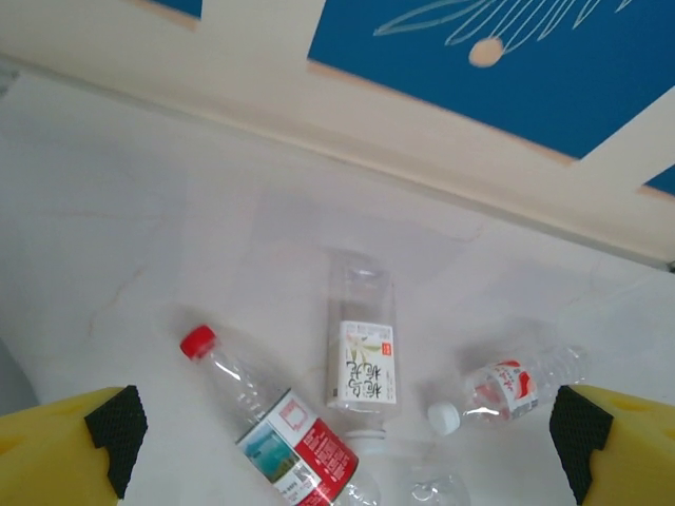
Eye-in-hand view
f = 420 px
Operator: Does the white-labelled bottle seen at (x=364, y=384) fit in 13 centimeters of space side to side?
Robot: yep
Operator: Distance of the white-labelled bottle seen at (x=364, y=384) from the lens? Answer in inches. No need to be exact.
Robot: 16
